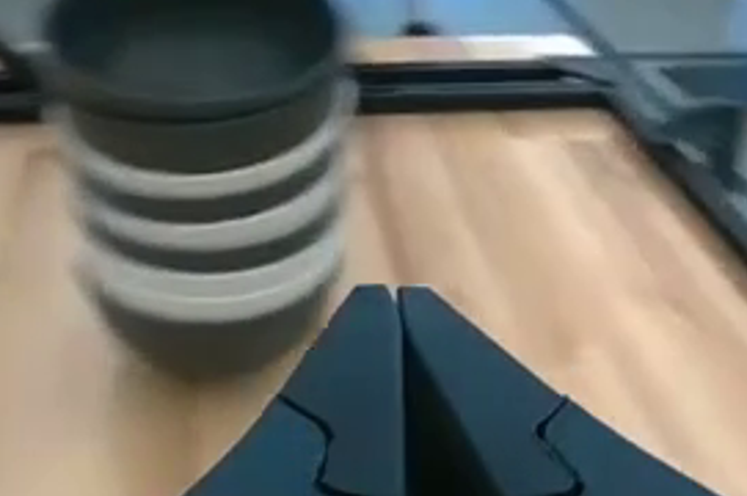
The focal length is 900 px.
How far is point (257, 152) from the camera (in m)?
0.404
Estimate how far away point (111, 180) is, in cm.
41.6
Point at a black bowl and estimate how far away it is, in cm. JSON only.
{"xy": [191, 37], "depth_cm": 49.0}
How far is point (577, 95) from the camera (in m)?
0.855
